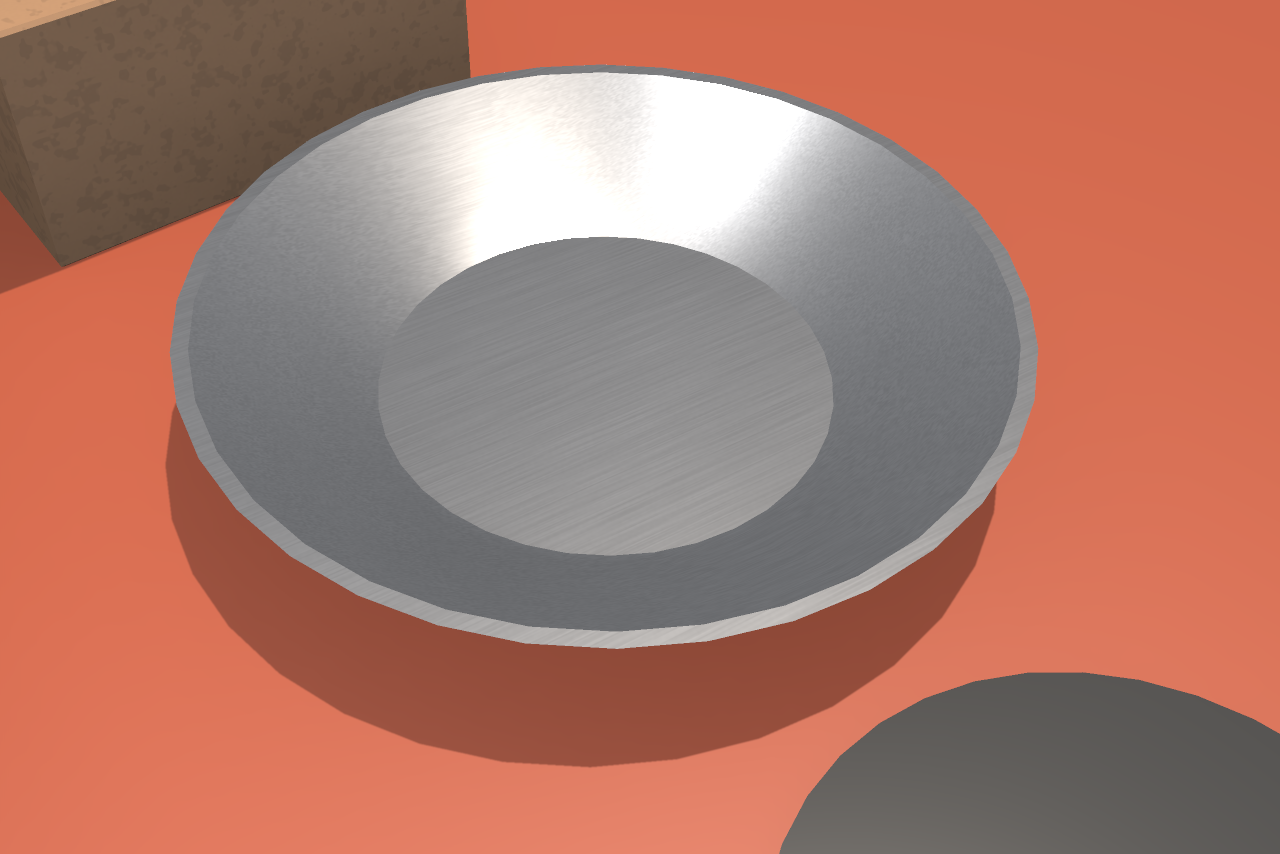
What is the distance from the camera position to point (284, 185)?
11.48 inches

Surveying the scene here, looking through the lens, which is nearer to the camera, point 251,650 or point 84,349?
point 251,650

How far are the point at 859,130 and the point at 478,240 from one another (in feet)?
0.26

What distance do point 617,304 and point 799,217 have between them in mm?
42

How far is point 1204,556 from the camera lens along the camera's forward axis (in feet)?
0.86

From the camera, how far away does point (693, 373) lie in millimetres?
285

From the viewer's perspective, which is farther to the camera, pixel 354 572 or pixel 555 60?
pixel 555 60

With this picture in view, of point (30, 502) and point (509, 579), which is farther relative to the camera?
point (30, 502)

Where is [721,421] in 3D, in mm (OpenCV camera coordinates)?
(15, -1, 276)

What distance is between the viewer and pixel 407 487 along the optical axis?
0.26m

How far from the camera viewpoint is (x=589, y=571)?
247 millimetres

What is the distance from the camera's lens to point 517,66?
363mm

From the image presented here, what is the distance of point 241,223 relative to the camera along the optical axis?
0.28 metres

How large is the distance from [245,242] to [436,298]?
0.04 metres

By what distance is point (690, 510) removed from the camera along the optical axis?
261 mm

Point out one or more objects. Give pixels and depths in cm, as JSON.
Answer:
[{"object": "plate", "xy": [604, 356], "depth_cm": 28.7}]

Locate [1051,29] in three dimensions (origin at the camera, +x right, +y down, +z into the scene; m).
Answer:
(0.103, -0.099, 0.380)

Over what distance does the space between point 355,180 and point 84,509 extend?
3.28 inches
